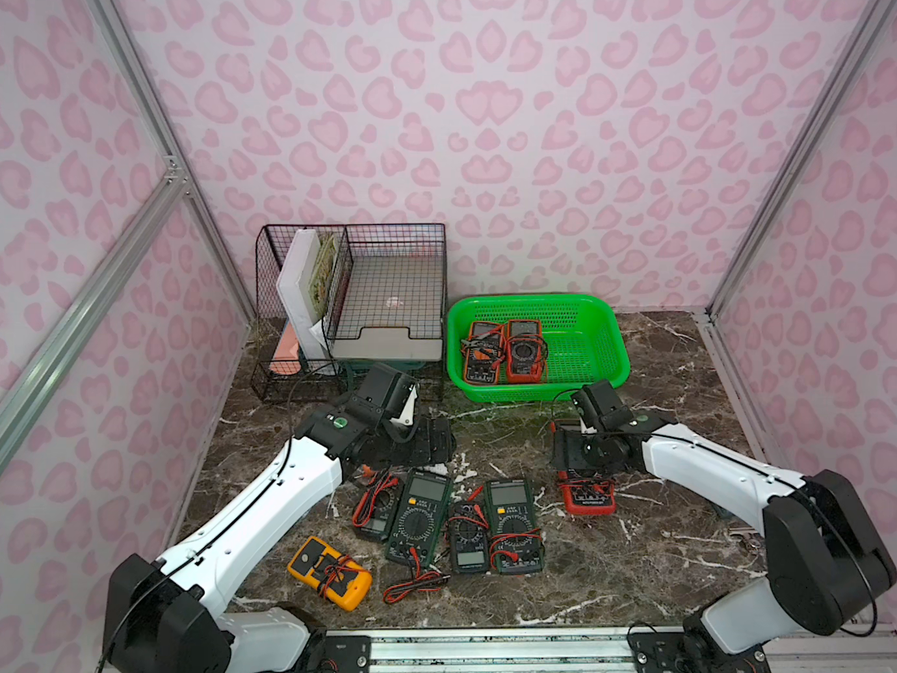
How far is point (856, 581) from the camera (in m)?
0.42
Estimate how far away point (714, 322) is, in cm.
126.3
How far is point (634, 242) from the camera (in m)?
1.12
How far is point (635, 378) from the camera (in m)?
1.10
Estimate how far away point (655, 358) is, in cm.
113.4
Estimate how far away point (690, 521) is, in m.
0.89
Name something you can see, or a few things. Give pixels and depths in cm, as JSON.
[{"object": "red small Delixi multimeter", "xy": [524, 338], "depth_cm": 109.6}, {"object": "orange multimeter tall", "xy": [484, 344], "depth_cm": 109.8}, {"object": "black wire desk organizer", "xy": [324, 295], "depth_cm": 100.0}, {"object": "pink notebook", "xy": [288, 360], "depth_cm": 104.8}, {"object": "white upright folder", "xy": [307, 282], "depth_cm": 96.5}, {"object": "yellow multimeter", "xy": [340, 580], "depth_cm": 78.7}]
